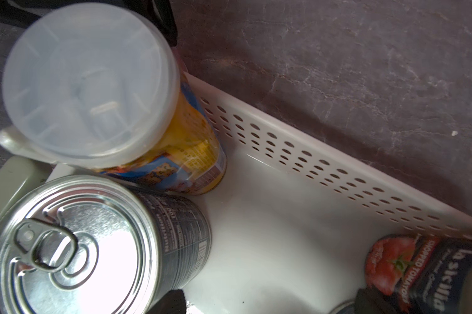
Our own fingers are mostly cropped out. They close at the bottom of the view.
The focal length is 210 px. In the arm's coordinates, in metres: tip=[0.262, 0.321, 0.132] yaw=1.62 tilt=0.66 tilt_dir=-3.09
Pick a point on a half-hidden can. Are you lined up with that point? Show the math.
Half-hidden can: pixel (94, 245)
Spot straight below the gripper: (267, 261)
Error right in the picture ≈ -0.090 m
Error up in the picture ≈ 0.021 m
Picture right, in the arm's axes = (cos(yaw), sin(yaw)) = (cos(1.62), sin(1.62)) = (-0.049, 0.999)
Picture up, in the arm's axes = (-sin(yaw), cos(yaw)) = (-0.999, -0.049)
Move = error right × picture right + error up × picture up = -0.090 × (-0.049, 0.999) + 0.021 × (-0.999, -0.049) = (-0.017, -0.091) m
New position = tip + move = (0.262, 0.321) + (-0.017, -0.091) = (0.245, 0.230) m
Distance to move = √((-0.017)² + (-0.091)²) = 0.093 m
Lined up (within 0.02 m)? 0.093 ≥ 0.02, so no
